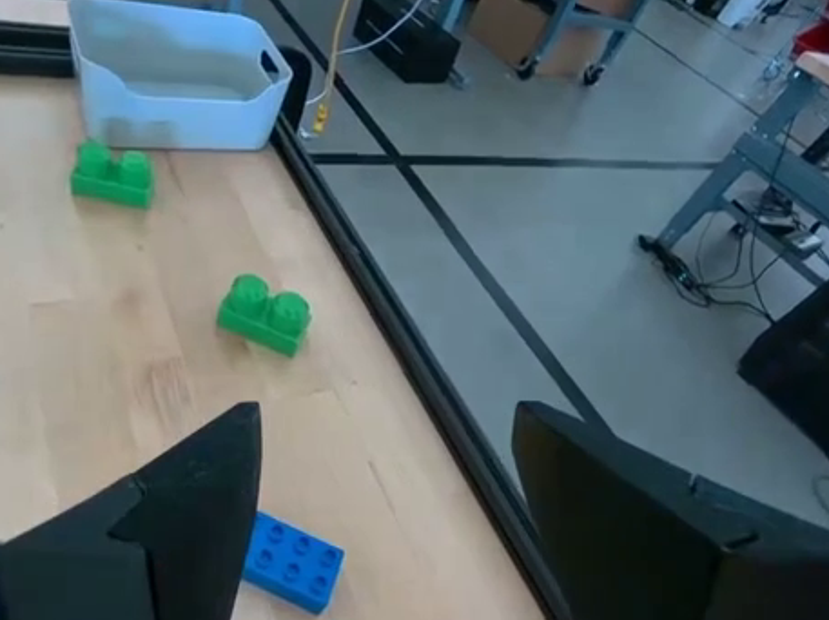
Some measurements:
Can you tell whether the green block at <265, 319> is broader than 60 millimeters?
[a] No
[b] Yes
a
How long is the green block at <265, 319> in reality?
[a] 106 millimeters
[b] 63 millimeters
b
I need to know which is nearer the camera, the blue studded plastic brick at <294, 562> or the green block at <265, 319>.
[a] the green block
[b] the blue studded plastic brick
b
